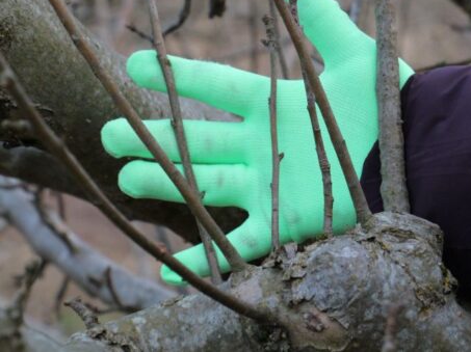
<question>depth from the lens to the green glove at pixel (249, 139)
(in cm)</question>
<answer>75.5 cm</answer>
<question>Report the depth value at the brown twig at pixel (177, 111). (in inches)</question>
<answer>27.8 in</answer>
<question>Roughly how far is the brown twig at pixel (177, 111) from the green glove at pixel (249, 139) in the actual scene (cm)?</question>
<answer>6.3 cm</answer>
